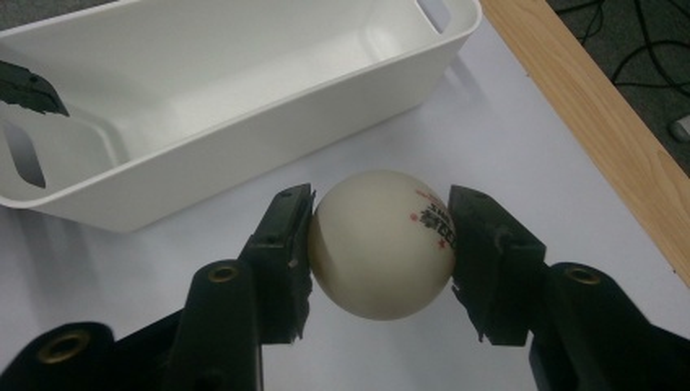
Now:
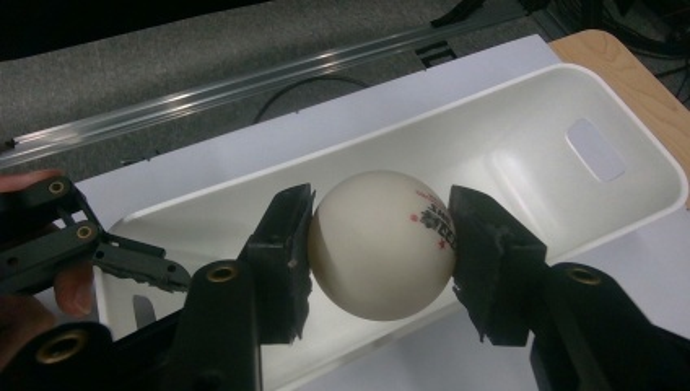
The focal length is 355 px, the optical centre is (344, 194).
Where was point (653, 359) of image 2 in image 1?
on the gripper
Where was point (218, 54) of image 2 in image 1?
out of view
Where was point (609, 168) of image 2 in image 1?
[468, 43]
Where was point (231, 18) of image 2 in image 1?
out of view
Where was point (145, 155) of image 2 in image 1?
hidden
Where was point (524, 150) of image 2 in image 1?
[390, 22]
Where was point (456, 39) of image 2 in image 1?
out of view
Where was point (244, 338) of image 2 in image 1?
on the gripper
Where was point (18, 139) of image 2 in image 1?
out of view
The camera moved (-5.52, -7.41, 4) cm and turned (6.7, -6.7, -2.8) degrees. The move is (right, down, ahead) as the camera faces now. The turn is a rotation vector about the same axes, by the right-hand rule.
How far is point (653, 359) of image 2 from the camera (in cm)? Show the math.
In image 1: it moves with the camera, so can't triangulate
Depth by eye ≈ 4.9 cm
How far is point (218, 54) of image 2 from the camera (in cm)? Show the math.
In image 1: out of view, so can't triangulate
Depth by eye ≈ 122.3 cm
